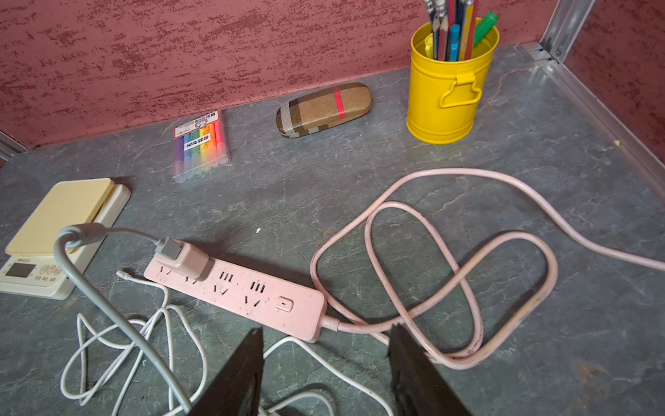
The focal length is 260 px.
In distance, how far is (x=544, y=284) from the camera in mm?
251

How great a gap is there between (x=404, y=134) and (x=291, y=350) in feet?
1.014

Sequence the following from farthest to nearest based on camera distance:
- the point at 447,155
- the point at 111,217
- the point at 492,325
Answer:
the point at 111,217, the point at 447,155, the point at 492,325

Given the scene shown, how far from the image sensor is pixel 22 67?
0.455m

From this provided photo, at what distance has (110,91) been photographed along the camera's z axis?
505 mm

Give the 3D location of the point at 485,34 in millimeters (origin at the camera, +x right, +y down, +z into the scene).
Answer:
(174, -184, 292)

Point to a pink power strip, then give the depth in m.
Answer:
(237,295), 0.276 m

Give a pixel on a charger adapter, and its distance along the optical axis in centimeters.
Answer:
(189, 260), 26.4 centimeters

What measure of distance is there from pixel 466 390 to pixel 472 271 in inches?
3.99

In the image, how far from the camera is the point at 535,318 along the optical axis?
24.7 cm

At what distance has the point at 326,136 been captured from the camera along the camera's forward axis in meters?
0.418

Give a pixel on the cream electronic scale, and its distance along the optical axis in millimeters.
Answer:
[58,210], 389 millimeters

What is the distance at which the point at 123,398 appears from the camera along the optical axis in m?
0.270

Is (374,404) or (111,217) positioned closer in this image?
(374,404)

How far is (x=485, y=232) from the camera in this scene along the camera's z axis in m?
0.294

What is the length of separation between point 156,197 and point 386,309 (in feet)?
1.297

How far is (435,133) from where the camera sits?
14.05 inches

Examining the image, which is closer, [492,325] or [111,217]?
[492,325]

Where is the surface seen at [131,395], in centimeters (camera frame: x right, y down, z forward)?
(-21.3, 18.4, 26.9)

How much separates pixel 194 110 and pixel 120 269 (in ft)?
1.132
